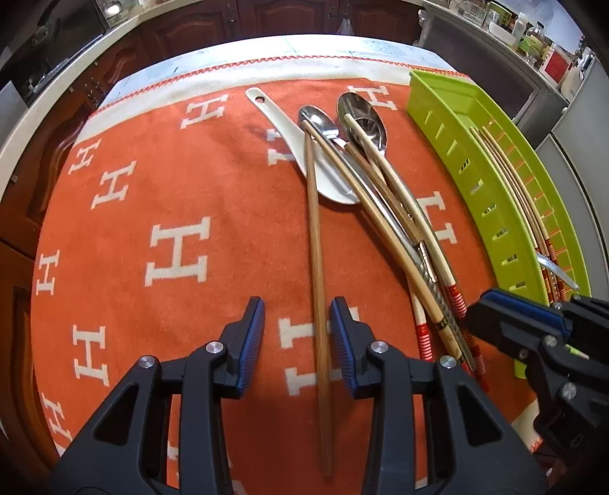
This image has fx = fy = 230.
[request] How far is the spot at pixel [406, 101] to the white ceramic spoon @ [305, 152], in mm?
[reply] approx. 158 mm
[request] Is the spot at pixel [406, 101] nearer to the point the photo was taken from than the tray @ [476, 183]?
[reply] no
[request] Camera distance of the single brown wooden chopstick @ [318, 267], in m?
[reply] approx. 0.133 m
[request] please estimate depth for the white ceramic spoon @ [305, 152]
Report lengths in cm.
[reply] approx. 15.7 cm
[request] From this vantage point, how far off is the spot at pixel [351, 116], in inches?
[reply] approx. 6.6 in
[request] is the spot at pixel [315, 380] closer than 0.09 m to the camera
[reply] no
